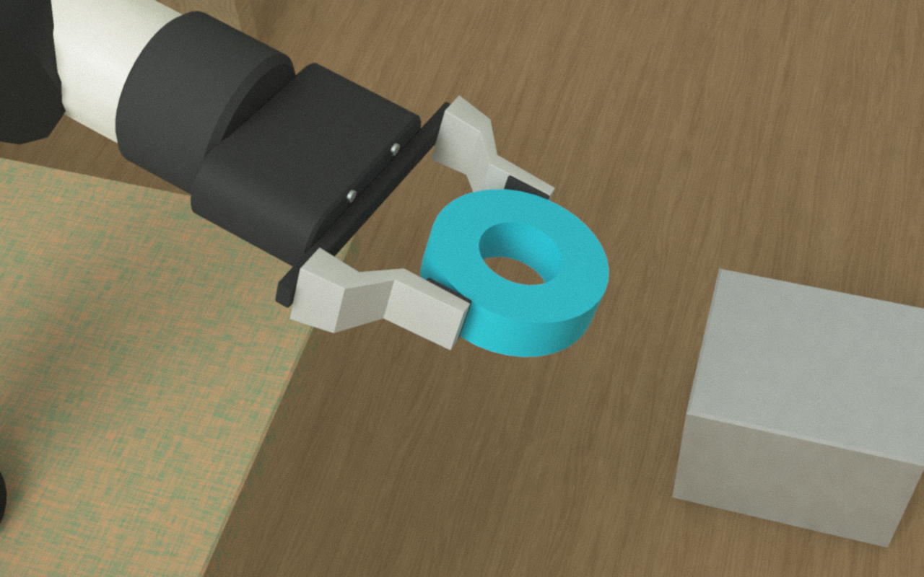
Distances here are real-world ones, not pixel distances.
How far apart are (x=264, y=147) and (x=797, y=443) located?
130.0 cm

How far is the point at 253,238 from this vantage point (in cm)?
47.8

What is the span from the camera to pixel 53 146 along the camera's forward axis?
2344mm

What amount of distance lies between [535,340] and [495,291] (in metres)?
0.023

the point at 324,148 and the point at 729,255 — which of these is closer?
the point at 324,148

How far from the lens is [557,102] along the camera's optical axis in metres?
2.351

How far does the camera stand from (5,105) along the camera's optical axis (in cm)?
51.4

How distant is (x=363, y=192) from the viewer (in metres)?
0.494

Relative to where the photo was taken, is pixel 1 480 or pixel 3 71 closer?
pixel 3 71

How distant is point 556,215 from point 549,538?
138.2 centimetres

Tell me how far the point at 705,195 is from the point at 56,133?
115.5 cm

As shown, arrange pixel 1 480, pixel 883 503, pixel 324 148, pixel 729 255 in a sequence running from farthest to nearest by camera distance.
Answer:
pixel 729 255
pixel 883 503
pixel 1 480
pixel 324 148

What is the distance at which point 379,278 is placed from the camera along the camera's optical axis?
18.01 inches

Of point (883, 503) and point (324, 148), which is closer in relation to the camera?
point (324, 148)

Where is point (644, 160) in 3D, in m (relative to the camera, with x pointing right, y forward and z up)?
(0.313, 2.256, 0.220)

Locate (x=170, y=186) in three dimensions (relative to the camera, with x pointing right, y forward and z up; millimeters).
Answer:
(-503, 2271, 177)

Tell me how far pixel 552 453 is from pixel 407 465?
21.2cm

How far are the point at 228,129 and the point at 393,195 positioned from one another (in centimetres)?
175.3

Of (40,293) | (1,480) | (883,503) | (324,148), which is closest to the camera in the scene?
(324,148)

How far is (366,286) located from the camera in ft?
1.491

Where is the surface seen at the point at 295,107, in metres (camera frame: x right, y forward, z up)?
(-0.064, 0.504, 0.070)

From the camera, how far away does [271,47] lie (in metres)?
0.504

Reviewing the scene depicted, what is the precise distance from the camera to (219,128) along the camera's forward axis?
0.480 meters
